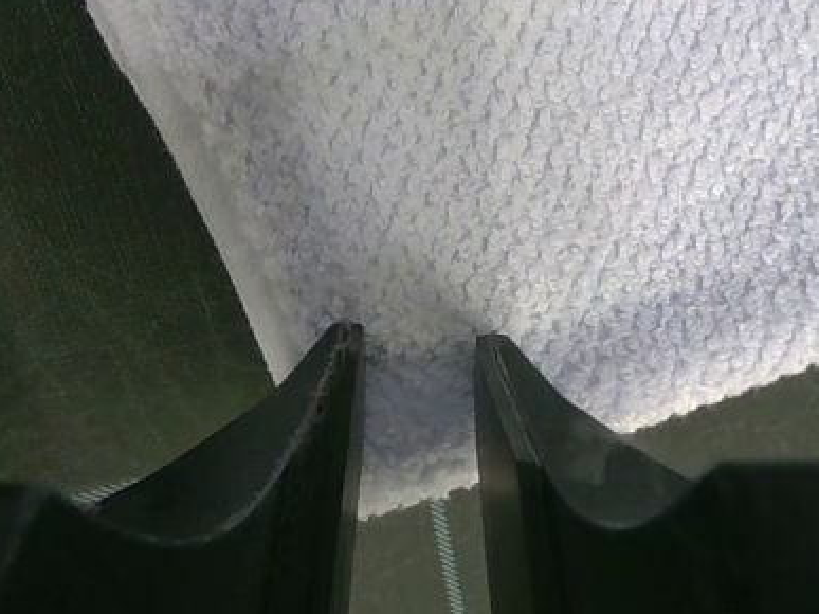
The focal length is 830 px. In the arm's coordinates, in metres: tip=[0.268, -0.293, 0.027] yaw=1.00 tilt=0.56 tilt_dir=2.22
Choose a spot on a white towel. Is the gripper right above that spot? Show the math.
White towel: at (676, 64)
Where the gripper would land: (417, 352)
Gap right in the picture ≈ 0.044 m
Gap up in the picture ≈ 0.051 m
Picture right, in the arm's axes = (cos(yaw), sin(yaw)) = (cos(1.00), sin(1.00)) = (0.540, 0.841)
Picture up, in the arm's axes = (-sin(yaw), cos(yaw)) = (-0.841, 0.540)
Move = gap right · picture right + gap up · picture up = 0.044 · (0.540, 0.841) + 0.051 · (-0.841, 0.540) = (-0.019, 0.065) m
New position = tip + move = (0.268, -0.293) + (-0.019, 0.065) = (0.249, -0.228) m
Length of the move = √((-0.019)² + 0.065²) = 0.068 m
Lined up (within 0.02 m)? 0.068 ≥ 0.02, so no
